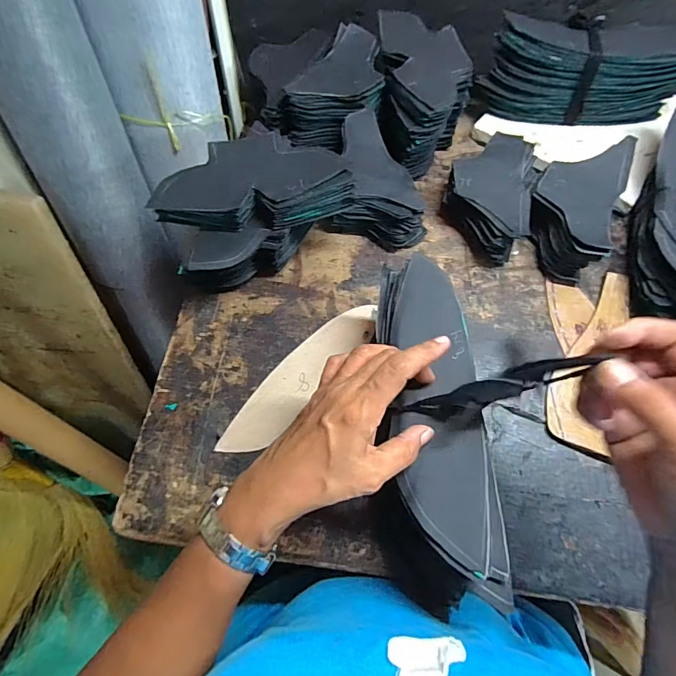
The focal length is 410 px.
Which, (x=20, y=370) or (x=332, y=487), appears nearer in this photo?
(x=332, y=487)

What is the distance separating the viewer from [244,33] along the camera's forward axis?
23.26 inches

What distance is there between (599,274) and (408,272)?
0.274 metres

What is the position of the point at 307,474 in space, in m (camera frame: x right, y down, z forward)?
(-0.019, 0.085, 0.266)

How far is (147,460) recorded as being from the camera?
0.395 metres

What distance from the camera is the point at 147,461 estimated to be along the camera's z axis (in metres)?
0.395

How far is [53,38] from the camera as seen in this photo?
35.3cm

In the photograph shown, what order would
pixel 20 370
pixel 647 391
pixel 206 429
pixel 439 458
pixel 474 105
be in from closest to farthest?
pixel 647 391
pixel 439 458
pixel 206 429
pixel 474 105
pixel 20 370

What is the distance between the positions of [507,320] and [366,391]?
25.9 cm

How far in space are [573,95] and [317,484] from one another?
1.816 feet

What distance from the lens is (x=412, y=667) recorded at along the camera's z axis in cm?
23.7

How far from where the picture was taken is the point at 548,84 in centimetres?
48.7

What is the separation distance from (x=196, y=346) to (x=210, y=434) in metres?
0.096

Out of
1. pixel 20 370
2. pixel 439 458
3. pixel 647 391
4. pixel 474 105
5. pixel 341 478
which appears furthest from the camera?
pixel 20 370

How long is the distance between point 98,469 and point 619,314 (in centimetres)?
72.1

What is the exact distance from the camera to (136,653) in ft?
0.869

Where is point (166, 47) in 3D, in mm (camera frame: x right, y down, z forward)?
(-171, -293, 394)

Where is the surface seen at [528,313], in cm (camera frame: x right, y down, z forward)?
(21.4, -2.9, 45.6)

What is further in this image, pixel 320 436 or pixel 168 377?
pixel 168 377

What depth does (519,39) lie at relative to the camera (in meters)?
0.464

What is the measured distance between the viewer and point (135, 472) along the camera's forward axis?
392 mm

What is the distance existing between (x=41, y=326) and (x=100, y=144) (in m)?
0.300

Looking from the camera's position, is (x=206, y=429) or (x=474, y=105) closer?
(x=206, y=429)
